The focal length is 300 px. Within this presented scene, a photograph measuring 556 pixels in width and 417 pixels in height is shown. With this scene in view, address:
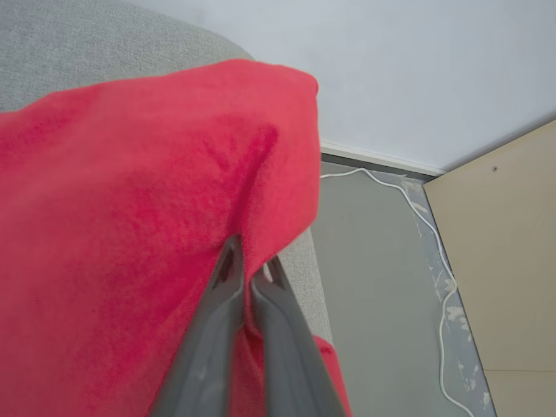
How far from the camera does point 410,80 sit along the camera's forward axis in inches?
19.95

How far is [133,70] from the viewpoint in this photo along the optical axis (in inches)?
8.59

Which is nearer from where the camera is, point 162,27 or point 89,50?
point 89,50

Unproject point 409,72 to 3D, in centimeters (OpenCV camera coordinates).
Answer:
(20.9, -21.6, 48.5)

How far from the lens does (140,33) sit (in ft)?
0.795

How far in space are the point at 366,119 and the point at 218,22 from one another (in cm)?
33.5

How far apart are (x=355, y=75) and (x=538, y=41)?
28.8 cm

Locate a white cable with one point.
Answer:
(439, 246)

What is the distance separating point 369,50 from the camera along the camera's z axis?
443 millimetres

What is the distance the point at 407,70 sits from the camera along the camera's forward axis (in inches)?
18.99

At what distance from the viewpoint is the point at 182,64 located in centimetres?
25.2

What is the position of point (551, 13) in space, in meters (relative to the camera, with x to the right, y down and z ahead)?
(0.388, -0.277, 0.424)

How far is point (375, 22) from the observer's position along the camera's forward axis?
0.404 meters

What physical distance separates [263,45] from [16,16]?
0.978 feet

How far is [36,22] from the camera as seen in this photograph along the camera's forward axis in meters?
0.192

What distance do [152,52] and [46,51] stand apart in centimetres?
7.7

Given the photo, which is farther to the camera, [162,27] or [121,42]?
[162,27]
